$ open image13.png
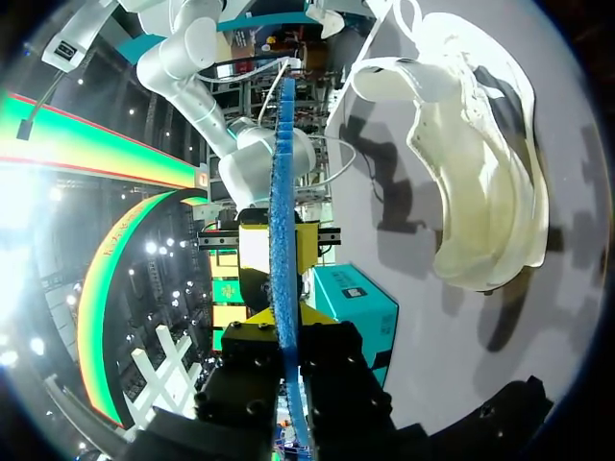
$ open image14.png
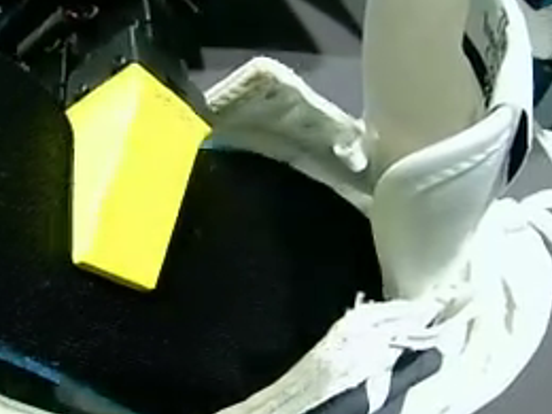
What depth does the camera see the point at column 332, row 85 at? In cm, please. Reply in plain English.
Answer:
The scene depth at the point at column 332, row 85 is 32.7 cm.
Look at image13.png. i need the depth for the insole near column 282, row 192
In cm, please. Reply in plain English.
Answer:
The distance between the lens and the insole near column 282, row 192 is 6.8 cm.
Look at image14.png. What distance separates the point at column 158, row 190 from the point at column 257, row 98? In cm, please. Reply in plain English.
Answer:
The point at column 158, row 190 and the point at column 257, row 98 are 4.2 cm apart.
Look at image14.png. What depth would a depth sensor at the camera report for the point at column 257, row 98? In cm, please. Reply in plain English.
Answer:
The scene depth at the point at column 257, row 98 is 11.3 cm.
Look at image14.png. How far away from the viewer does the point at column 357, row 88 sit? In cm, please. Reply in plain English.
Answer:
The point at column 357, row 88 is at a depth of 33.5 cm.
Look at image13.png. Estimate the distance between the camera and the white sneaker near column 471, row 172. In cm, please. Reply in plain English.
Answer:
The image puts the white sneaker near column 471, row 172 at a depth of 12.3 cm.
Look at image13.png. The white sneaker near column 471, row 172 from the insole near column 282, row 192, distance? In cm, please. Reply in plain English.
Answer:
The straight-line distance between the white sneaker near column 471, row 172 and the insole near column 282, row 192 is 16.5 cm.
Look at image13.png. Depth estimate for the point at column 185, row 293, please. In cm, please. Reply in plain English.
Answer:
The depth of the point at column 185, row 293 is 541.4 cm.
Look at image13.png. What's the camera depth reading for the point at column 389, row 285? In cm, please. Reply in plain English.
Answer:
Looking through the camera, the point at column 389, row 285 is about 42.7 cm away.
